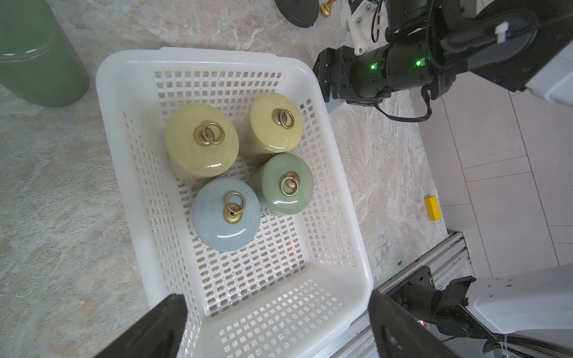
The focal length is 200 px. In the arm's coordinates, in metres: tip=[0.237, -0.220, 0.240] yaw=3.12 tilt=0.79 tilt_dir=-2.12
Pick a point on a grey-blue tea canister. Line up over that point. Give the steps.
Grey-blue tea canister: at (225, 210)
Going straight down, the gripper lands at: (210, 250)
Gap right in the picture ≈ -0.001 m
Gap up in the picture ≈ 0.048 m
Picture right, in the arm's axes = (cos(yaw), sin(yaw)) = (cos(3.12), sin(3.12)) = (-1.000, 0.022)
Picture up, in the arm's axes = (-sin(yaw), cos(yaw)) = (-0.022, -1.000)
Move = gap right × picture right + gap up × picture up = -0.001 × (-1.000, 0.022) + 0.048 × (-0.022, -1.000) = (0.000, -0.048) m
New position = tip + move = (0.237, -0.220) + (0.000, -0.048) = (0.237, -0.268) m
Length of the move = √(0.000² + (-0.048)²) = 0.048 m
Lined up already (within 0.02 m)? 0.048 ≥ 0.02, so no
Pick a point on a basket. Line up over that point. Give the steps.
Basket: at (275, 296)
Going straight down, the gripper lands at: (210, 250)
Gap right in the picture ≈ 0.095 m
Gap up in the picture ≈ -0.066 m
Picture right, in the arm's axes = (cos(yaw), sin(yaw)) = (cos(3.12), sin(3.12)) = (-1.000, 0.022)
Picture up, in the arm's axes = (-sin(yaw), cos(yaw)) = (-0.022, -1.000)
Move = gap right × picture right + gap up × picture up = 0.095 × (-1.000, 0.022) + (-0.066) × (-0.022, -1.000) = (-0.094, 0.068) m
New position = tip + move = (0.237, -0.220) + (-0.094, 0.068) = (0.143, -0.152) m
Length of the move = √((-0.094)² + 0.068²) = 0.116 m
Lined up already (within 0.02 m)? 0.116 ≥ 0.02, so no
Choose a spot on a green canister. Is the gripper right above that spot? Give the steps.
Green canister: at (281, 183)
Going straight down, the gripper lands at: (210, 250)
Gap right in the picture ≈ 0.068 m
Gap up in the picture ≈ 0.082 m
Picture right, in the arm's axes = (cos(yaw), sin(yaw)) = (cos(3.12), sin(3.12)) = (-1.000, 0.022)
Picture up, in the arm's axes = (-sin(yaw), cos(yaw)) = (-0.022, -1.000)
Move = gap right × picture right + gap up × picture up = 0.068 × (-1.000, 0.022) + 0.082 × (-0.022, -1.000) = (-0.070, -0.081) m
New position = tip + move = (0.237, -0.220) + (-0.070, -0.081) = (0.167, -0.301) m
Length of the move = √((-0.070)² + (-0.081)²) = 0.107 m
Lined up (within 0.02 m)? 0.107 ≥ 0.02, so no
